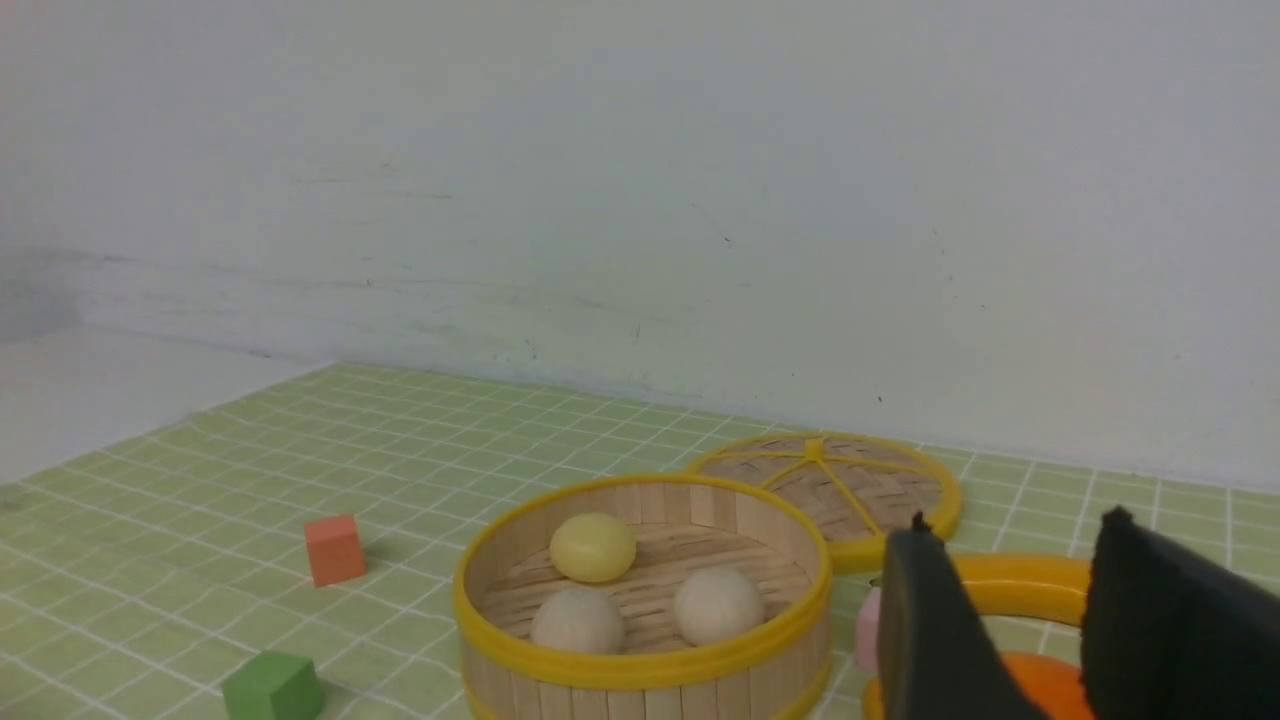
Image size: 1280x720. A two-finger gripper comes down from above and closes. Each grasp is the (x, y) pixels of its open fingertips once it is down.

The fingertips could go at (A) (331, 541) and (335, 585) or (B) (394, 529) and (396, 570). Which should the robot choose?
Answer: A

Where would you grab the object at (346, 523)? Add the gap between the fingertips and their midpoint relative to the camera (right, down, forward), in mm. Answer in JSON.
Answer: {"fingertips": [[320, 589], [368, 537]], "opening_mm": 72, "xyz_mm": [-222, 132, 644]}

